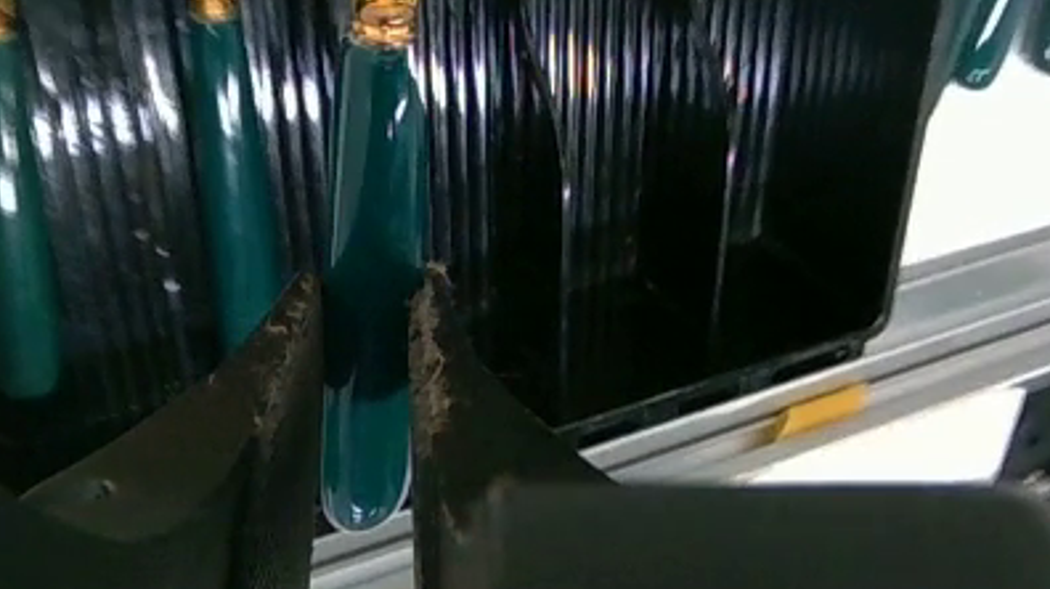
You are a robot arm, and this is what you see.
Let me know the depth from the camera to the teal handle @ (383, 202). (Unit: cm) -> 14.2 centimetres
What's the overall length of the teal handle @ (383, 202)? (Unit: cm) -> 6.4 centimetres
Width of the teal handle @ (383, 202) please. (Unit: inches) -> 0.5 inches
